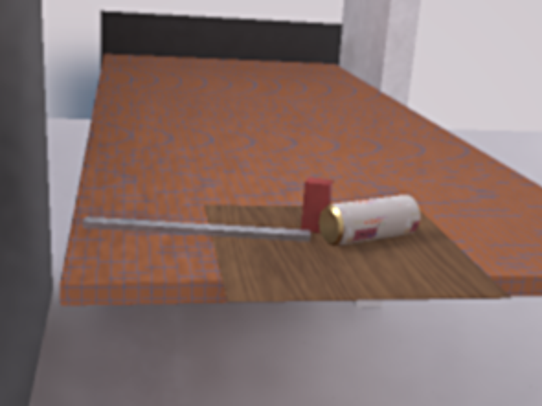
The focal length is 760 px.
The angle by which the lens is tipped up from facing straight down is 72 degrees.
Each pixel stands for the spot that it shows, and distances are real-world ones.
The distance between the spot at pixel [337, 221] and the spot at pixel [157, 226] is 23 cm.
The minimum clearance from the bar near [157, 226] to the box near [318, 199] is 2 cm.
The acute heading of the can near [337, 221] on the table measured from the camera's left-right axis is 30 degrees.
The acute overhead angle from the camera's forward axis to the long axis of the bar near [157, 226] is 89 degrees.
